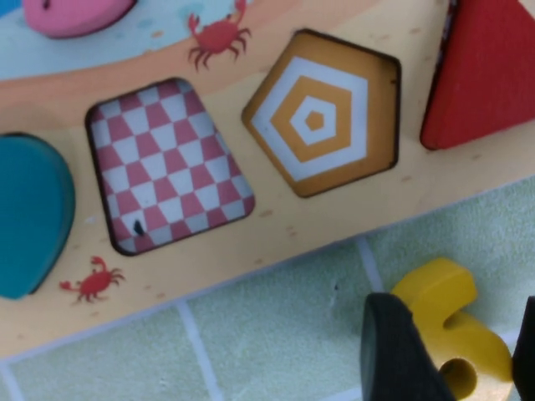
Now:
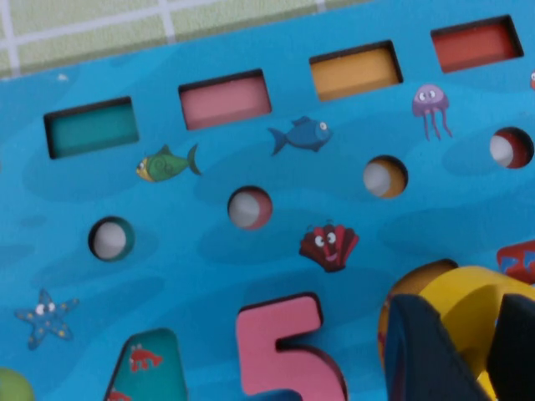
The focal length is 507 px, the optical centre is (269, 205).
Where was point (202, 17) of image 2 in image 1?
out of view
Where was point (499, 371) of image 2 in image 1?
on the gripper
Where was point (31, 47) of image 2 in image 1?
out of view
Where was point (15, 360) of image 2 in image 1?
out of view
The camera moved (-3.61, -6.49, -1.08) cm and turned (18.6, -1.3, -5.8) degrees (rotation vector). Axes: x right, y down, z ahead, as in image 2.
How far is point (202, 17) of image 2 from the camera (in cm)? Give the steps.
Same point in image 1: out of view, so can't triangulate
Estimated depth ≈ 18.5 cm
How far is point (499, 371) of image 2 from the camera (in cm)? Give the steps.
Same point in image 1: it moves with the camera, so can't triangulate
Estimated depth ≈ 11.5 cm
